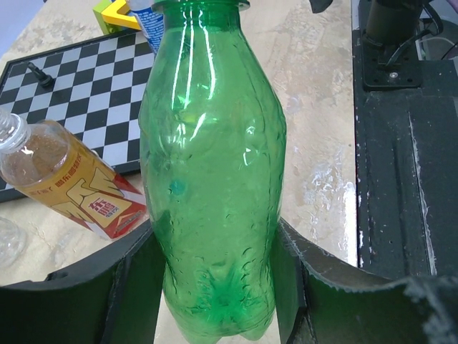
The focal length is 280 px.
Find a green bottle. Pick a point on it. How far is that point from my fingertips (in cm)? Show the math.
Where the fingertips would meet: at (218, 220), depth ≈ 14.8 cm
Green bottle: at (213, 125), depth ≈ 8.4 cm
Forward = object depth - fingertip depth = 8.4 - 14.8 = -6.4 cm
Right of the fingertips ≈ 0.2 cm
Down from the fingertips ≈ -3.9 cm
Straight-line distance = √(forward² + right² + down²) = √((-6.4)² + 0.2² + (-3.9)²) = 7.5 cm
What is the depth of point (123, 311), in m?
0.083
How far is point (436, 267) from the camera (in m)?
0.256
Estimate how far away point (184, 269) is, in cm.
10.4
